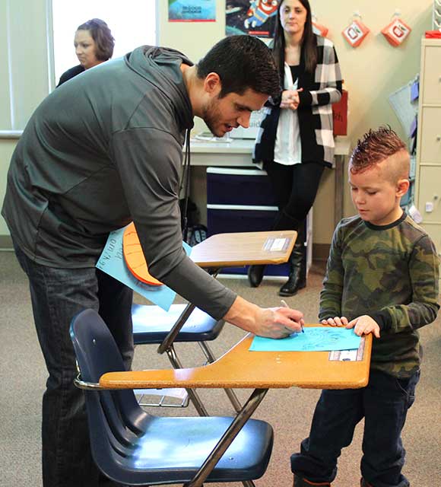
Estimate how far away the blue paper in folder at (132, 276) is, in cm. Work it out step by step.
Opposite edges: (103, 248), (176, 295)
Physical span ≈ 20.7 cm
Span in the image = sqrt((176 - 103)^2 + (295 - 248)^2) = 87 px
Focal length ≈ 780 px
Depth = focal length * physical span / span in the image = 780 * 20.7 / 87 = 185.6 cm
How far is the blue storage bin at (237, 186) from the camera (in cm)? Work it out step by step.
Opposite edges: (206, 186), (272, 188)
Physical span ≈ 37.3 cm
Span in the image = sqrt((272 - 206)^2 + (188 - 186)^2) = 66 px
Depth = focal length * physical span / span in the image = 780 * 37.3 / 66 = 440.8 cm
